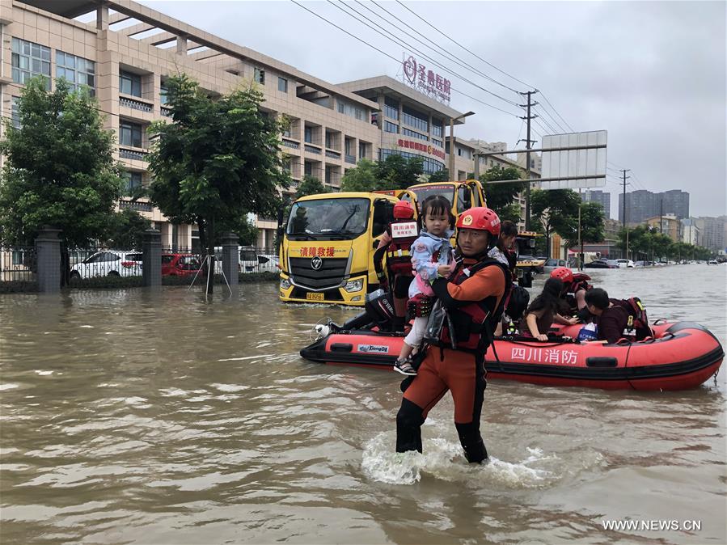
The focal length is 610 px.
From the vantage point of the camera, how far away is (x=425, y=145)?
6781 centimetres

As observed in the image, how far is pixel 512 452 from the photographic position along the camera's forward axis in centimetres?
457

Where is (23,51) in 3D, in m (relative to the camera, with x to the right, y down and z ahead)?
(-19.44, -12.63, 34.69)

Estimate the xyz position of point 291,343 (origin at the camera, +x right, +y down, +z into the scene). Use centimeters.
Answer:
(-118, 116, 993)

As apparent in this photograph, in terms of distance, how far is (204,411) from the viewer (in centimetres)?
569

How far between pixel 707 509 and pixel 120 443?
13.4 ft

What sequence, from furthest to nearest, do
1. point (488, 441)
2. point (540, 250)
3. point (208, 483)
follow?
point (540, 250)
point (488, 441)
point (208, 483)

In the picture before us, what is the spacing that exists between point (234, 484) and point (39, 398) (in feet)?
10.8

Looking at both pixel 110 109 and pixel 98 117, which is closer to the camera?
pixel 98 117

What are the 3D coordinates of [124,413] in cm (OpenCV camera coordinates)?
(-218, 129, 554)

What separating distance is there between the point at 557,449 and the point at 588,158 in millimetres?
22744

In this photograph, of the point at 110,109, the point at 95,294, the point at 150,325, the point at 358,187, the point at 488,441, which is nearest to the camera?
the point at 488,441

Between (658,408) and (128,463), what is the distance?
4.86 m

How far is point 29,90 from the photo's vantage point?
19406 millimetres

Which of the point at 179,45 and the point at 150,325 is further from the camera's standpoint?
the point at 179,45

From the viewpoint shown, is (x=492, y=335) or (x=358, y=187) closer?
(x=492, y=335)

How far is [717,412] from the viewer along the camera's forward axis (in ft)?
19.3

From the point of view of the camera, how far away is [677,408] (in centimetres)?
601

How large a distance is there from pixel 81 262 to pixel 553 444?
22226mm

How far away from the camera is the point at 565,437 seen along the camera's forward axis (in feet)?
16.3

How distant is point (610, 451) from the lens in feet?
15.2

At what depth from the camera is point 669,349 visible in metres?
6.45

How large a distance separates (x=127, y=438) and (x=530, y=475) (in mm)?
3089
